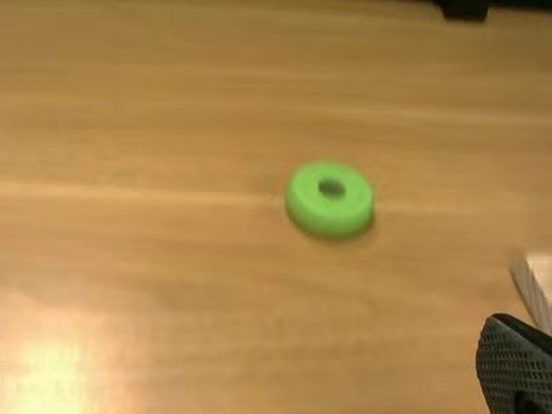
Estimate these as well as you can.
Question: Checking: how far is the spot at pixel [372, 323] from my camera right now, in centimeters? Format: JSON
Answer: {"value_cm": 26.6}

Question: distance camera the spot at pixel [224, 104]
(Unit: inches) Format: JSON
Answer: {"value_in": 15.3}

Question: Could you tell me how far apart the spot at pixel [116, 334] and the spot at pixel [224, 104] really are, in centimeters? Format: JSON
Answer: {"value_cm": 20.8}

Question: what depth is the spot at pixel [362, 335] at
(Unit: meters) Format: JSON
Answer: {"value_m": 0.260}

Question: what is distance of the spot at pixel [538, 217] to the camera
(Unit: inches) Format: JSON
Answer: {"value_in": 13.6}

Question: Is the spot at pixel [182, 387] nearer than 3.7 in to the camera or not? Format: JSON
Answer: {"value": false}

